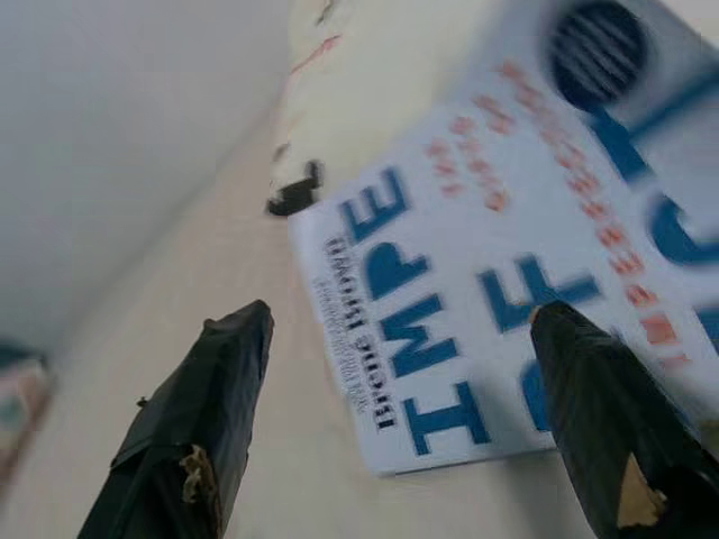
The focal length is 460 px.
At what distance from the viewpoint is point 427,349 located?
179 millimetres

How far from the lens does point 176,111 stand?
33.56 inches

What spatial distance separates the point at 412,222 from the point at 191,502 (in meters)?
0.14

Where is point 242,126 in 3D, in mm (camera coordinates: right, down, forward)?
(-219, -260, 865)

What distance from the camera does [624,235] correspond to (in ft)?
0.41

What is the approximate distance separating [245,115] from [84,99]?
0.967 feet

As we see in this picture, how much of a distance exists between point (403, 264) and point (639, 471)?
133 millimetres

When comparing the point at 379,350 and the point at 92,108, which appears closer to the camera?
the point at 379,350

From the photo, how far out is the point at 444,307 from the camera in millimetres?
175

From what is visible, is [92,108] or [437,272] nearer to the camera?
[437,272]

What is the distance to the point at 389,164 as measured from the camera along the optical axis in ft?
0.67

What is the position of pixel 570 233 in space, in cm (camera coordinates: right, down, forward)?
(6.4, -0.9, 13.8)

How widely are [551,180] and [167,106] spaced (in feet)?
2.82

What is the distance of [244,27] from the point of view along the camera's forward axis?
0.79m

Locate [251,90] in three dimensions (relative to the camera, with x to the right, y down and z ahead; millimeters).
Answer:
(-195, -317, 836)

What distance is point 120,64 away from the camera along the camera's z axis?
0.82 metres

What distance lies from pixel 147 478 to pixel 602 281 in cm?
12.3

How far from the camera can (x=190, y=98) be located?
841 mm

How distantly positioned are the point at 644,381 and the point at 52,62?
40.32 inches

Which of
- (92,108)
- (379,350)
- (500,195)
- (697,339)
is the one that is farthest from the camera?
(92,108)

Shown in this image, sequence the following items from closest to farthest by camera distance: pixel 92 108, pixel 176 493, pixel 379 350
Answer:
pixel 176 493
pixel 379 350
pixel 92 108

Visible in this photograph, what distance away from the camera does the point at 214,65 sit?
0.82m

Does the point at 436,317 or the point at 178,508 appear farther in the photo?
the point at 436,317
